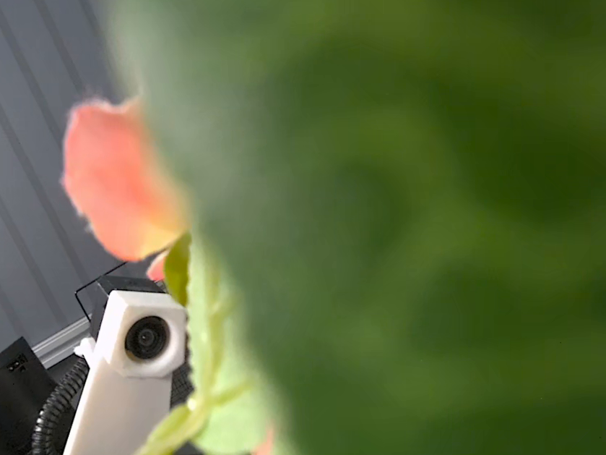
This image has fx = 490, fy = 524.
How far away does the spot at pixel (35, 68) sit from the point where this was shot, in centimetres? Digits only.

62.3

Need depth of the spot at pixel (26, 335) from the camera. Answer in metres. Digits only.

0.604

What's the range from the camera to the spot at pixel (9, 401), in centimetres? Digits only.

22.9

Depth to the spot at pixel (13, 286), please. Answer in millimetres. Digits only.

597

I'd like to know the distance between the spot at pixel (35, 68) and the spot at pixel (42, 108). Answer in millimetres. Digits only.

49

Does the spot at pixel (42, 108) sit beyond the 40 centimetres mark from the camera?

yep

